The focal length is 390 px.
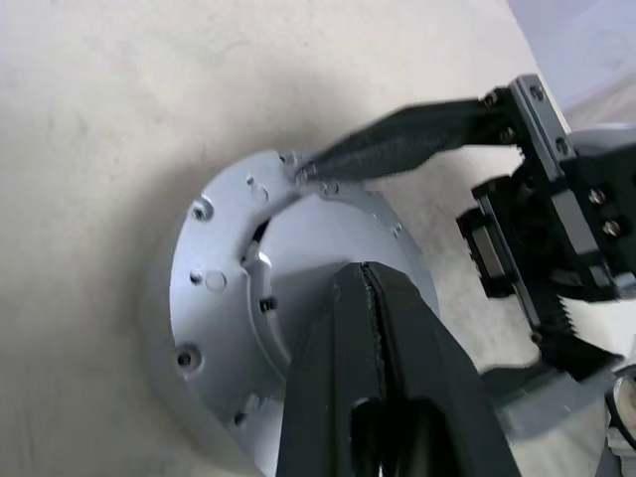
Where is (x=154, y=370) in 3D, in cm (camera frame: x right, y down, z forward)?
(-4.4, 3.5, 10.4)

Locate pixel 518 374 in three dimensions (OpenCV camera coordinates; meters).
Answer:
(0.063, 0.042, 0.122)

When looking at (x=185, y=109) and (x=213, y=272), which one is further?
(x=185, y=109)

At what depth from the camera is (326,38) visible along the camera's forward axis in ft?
0.760

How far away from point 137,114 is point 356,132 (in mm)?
78

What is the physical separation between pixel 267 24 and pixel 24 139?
13.7 cm

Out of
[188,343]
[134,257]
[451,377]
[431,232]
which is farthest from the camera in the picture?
[431,232]

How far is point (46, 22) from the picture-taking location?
128 millimetres

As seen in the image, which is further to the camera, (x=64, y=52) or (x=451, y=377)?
(x=64, y=52)

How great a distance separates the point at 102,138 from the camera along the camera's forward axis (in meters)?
0.127

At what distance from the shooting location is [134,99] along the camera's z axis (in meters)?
0.139

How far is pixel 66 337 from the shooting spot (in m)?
0.104

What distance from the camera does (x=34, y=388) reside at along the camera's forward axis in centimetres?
9.7

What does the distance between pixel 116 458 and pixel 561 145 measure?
6.50 inches

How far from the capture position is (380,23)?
28.3cm

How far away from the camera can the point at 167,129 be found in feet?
0.470

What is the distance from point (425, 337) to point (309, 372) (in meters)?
0.021

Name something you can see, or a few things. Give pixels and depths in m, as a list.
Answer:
- lid [224, 299]: 0.094 m
